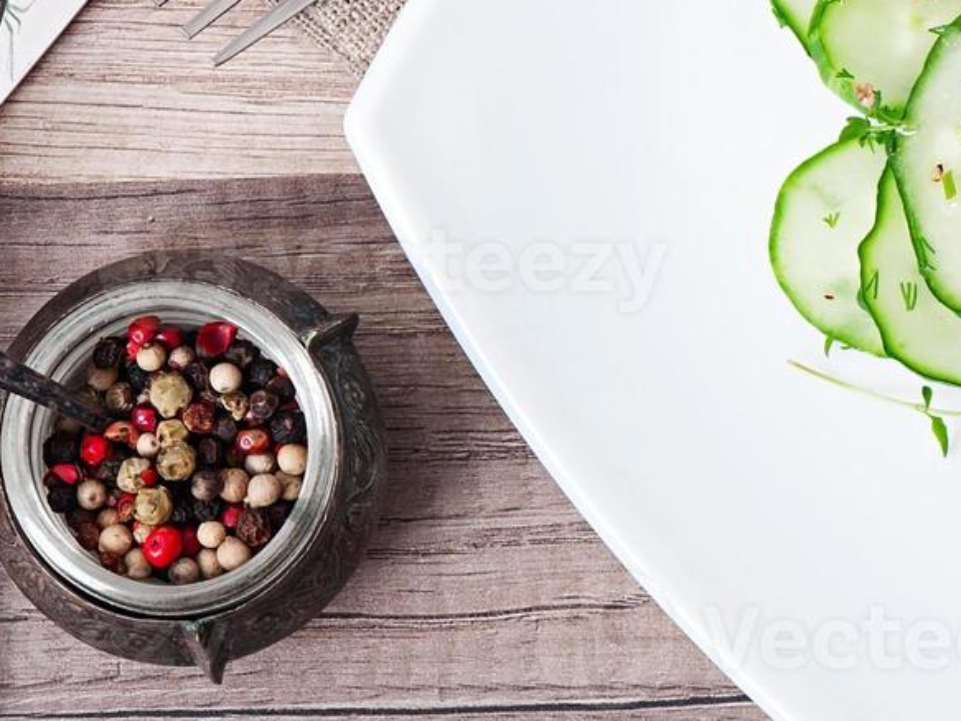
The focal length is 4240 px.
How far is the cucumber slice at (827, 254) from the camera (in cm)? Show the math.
Edges: (854, 125), (852, 349)
True size ≈ 3.6 cm
Size in the image = √((854 - 852)² + (349 - 125)²) = 224 px
Depth = focal length · true size / size in the image = 4240 · 3.6 / 224 = 68.1 cm
